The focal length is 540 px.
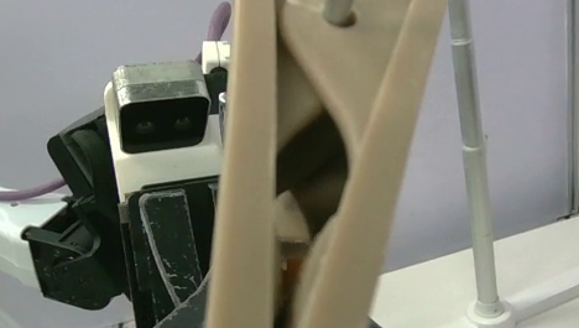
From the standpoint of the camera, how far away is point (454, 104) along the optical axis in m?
0.817

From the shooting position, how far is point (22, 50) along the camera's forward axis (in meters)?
0.692

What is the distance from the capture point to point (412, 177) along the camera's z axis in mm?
854

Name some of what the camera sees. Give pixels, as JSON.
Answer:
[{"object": "hanger", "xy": [248, 142]}]

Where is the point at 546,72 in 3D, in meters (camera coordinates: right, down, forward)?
(0.385, -0.136, 0.819)

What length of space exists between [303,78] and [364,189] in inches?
0.84

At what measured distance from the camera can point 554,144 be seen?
2.848 feet

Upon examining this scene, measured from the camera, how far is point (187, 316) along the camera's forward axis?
3.59 inches

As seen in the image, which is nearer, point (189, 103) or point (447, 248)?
point (189, 103)

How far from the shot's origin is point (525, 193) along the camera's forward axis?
2.936 ft

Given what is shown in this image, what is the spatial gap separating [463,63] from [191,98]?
0.375 meters

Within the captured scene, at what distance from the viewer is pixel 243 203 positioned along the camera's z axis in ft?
0.212

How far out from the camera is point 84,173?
33.3cm

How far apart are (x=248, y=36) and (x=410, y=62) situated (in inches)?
0.89

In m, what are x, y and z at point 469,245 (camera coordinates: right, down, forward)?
(0.307, 0.140, 0.914)

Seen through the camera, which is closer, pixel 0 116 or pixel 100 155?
pixel 100 155

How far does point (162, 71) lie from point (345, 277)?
0.206 meters

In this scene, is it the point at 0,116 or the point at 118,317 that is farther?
the point at 118,317
